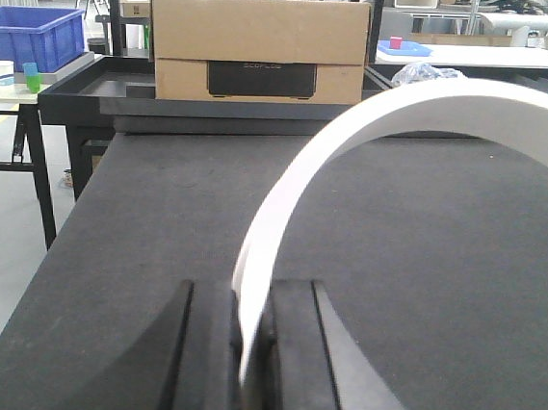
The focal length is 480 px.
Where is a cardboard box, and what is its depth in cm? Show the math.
Pixel: (270, 50)
Endpoints: (154, 47), (364, 53)
Apparent span = √((364 − 154)² + (53 − 47)²) = 210 px
Actual span ≈ 44.9 cm
Distance from the camera = focal length × actual span ÷ apparent span = 480 × 44.9 ÷ 210 = 102.6 cm
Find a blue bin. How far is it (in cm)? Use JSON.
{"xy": [19, 34], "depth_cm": 149.7}
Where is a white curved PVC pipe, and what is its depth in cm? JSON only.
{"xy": [520, 117], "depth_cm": 15.6}
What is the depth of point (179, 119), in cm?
104.3
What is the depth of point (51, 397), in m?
0.431
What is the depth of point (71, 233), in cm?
68.5
